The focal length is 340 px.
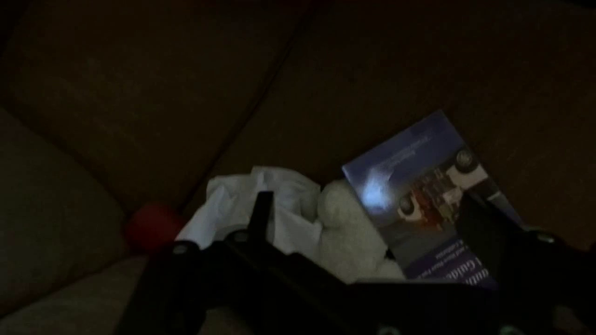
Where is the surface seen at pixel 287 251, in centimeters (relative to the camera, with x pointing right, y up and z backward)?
(-1.6, -10.0, -41.7)

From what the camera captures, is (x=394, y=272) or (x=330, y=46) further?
(x=330, y=46)

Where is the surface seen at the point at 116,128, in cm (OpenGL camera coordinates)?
(-31.5, 7.0, -58.8)

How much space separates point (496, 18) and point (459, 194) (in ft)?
0.78

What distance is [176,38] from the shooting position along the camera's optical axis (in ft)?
1.89

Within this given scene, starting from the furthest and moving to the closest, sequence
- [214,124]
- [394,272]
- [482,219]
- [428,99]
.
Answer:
[214,124] > [428,99] > [394,272] > [482,219]

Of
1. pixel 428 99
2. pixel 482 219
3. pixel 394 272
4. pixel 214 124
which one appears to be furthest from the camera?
pixel 214 124

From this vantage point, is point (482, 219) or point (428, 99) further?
point (428, 99)

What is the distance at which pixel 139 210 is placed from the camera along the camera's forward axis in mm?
538

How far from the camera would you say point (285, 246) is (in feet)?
1.38

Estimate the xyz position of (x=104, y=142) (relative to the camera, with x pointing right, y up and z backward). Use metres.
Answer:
(-0.339, 0.046, -0.591)

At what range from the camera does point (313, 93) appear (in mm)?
504

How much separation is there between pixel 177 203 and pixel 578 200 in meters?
0.54

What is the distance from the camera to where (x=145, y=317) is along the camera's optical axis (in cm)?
8.1

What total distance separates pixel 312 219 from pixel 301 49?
0.849ft

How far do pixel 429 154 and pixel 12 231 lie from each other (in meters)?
0.51

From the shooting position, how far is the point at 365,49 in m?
0.49

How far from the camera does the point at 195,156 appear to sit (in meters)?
0.55

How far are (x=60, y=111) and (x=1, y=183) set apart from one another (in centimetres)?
22.6

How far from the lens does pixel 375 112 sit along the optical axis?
1.551 ft

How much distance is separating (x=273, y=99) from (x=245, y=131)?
0.07 metres

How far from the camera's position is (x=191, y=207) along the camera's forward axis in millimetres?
543

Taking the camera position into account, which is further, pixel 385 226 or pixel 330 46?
pixel 330 46
